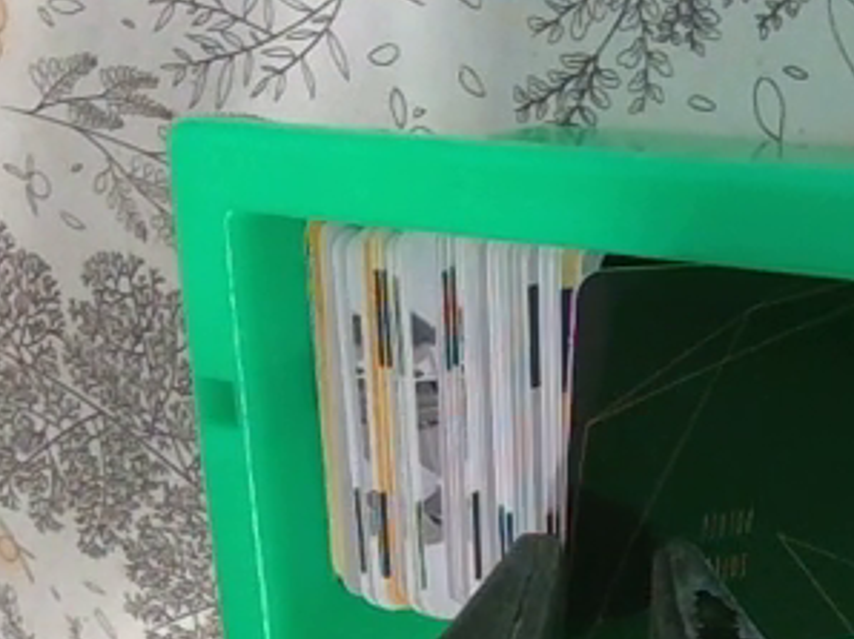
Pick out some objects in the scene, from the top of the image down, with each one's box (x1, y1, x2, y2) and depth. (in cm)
- white card: [324, 226, 375, 599]; 14.9 cm
- white card: [338, 229, 390, 605]; 16.3 cm
- white card: [393, 232, 459, 619]; 14.6 cm
- white card: [436, 235, 481, 605]; 14.3 cm

